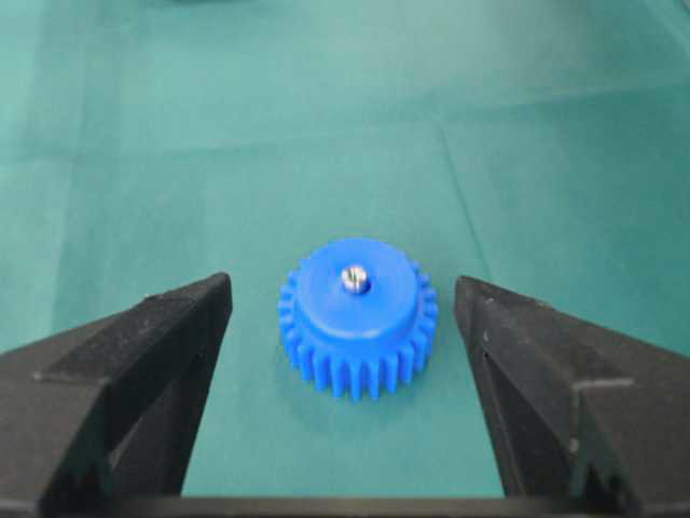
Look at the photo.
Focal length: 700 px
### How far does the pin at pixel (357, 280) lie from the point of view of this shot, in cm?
Roughly 33.1 cm from the viewpoint.

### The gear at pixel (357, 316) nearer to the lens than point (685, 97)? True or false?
true

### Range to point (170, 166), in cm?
45.0 cm, roughly.

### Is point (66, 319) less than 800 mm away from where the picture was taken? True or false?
true

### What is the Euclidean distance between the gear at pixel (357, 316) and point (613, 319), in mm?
Around 144 mm, point to point.

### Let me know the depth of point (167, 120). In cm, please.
Estimated at 47.7 cm.

